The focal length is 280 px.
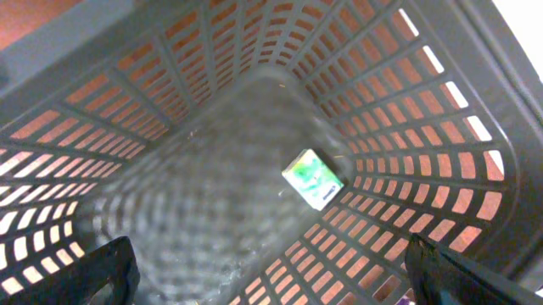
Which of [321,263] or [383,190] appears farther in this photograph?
[383,190]

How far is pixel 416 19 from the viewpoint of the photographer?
0.21 metres

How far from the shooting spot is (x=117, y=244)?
0.290ft

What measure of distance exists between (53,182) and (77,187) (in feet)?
0.18

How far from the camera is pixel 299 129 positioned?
16.05 inches

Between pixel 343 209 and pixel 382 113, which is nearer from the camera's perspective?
pixel 382 113

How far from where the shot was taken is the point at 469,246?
211 millimetres

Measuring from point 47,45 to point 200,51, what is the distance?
0.12 meters

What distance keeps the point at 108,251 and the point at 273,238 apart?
1.059ft

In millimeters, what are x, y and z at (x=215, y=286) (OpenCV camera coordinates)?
(-79, 182, 374)

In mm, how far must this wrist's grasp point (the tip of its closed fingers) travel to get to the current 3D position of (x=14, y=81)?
147

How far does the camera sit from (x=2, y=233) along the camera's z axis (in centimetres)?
23.8

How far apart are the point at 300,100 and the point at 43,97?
0.31 m

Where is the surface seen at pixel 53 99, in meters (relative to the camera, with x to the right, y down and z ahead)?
(-0.128, -0.032, 0.159)

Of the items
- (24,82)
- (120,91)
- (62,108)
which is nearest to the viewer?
(24,82)

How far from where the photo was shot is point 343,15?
258 millimetres

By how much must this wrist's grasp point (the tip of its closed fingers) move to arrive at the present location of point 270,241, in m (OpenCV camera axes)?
(-0.003, 0.090, 0.293)

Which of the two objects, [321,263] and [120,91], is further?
[321,263]

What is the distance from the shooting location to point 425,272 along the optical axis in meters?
0.08

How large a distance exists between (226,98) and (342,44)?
175 millimetres

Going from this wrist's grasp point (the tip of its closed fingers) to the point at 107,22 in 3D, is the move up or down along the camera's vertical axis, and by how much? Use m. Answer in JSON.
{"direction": "up", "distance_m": 0.102}

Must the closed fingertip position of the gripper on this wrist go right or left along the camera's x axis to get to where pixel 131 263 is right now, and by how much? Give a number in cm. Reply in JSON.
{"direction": "left", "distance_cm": 4.9}

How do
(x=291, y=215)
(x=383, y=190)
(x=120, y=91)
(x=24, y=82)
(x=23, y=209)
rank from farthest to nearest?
(x=291, y=215), (x=383, y=190), (x=23, y=209), (x=120, y=91), (x=24, y=82)

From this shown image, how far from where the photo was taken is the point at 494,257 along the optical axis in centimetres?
19.3

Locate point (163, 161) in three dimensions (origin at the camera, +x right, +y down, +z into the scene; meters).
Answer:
(-0.147, 0.011, 0.369)

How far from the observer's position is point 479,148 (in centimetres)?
23.2

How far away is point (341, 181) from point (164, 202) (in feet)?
0.83
